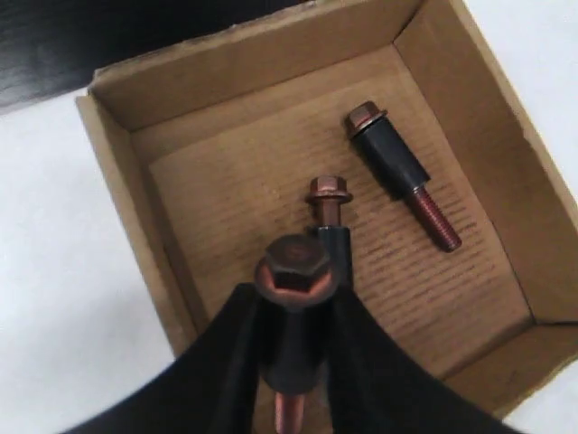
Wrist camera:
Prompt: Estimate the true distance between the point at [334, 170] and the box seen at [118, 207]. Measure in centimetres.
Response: 9.8 centimetres or so.

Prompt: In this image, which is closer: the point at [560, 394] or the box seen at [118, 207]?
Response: Going with the box seen at [118, 207].

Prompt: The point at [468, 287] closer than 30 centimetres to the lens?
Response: Yes

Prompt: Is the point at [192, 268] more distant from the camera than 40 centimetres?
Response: No

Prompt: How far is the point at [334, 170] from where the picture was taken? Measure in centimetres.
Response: 20.4 centimetres, roughly.

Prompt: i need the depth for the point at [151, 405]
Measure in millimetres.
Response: Looks like 64 millimetres.

